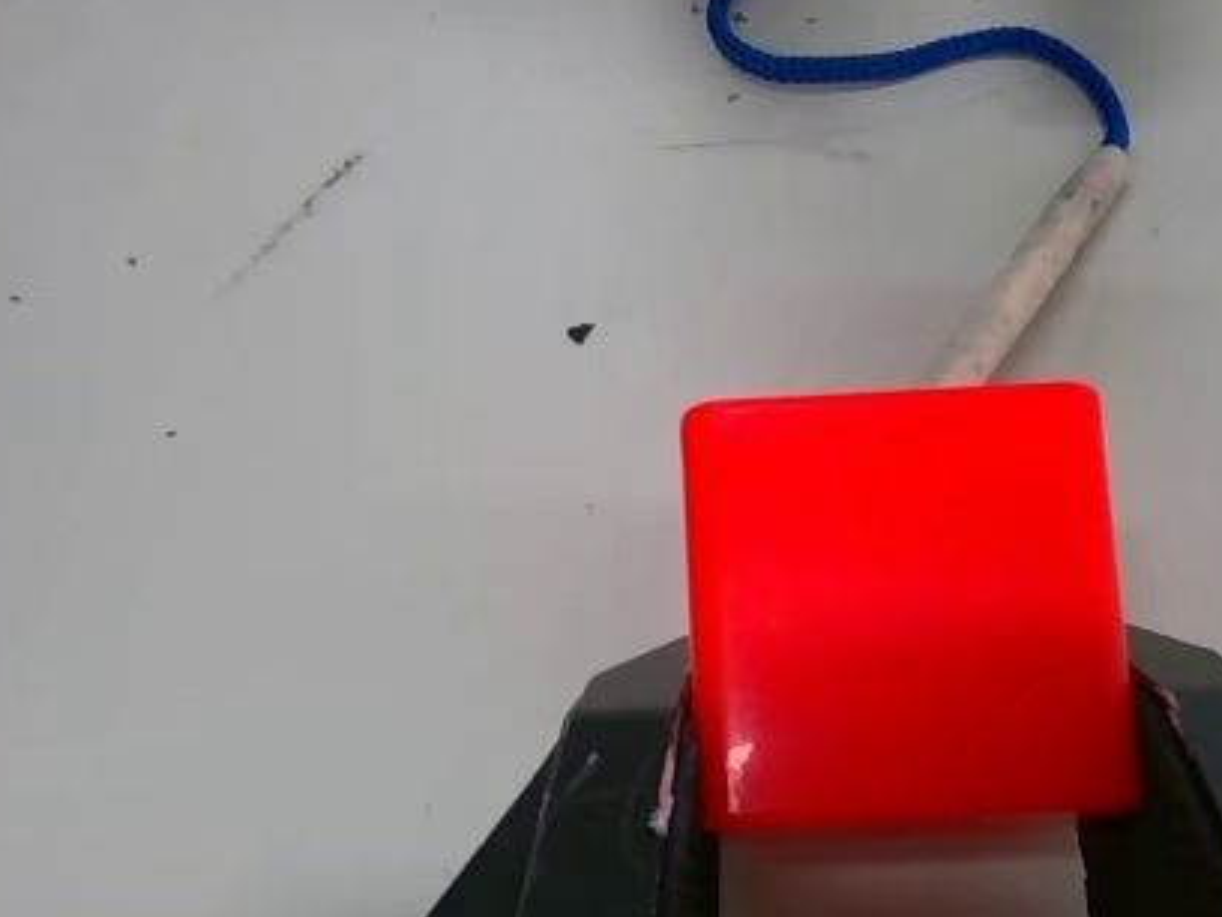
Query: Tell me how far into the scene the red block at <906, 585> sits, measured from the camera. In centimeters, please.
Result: 7.8 cm
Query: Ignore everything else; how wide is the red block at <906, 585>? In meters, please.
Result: 0.028 m
